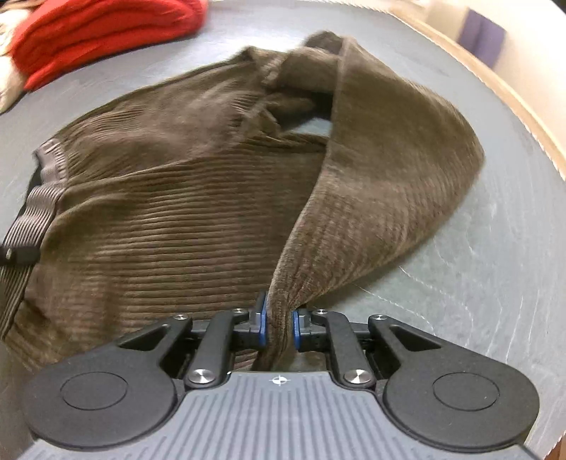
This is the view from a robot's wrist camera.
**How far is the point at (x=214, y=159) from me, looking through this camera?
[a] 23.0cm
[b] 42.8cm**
[a] 23.0cm

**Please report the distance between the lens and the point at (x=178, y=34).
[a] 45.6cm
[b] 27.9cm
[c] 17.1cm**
[a] 45.6cm

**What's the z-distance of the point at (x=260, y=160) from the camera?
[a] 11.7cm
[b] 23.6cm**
[b] 23.6cm

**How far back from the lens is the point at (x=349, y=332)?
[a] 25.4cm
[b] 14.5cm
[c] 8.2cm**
[c] 8.2cm

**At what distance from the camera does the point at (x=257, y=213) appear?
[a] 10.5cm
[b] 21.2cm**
[b] 21.2cm

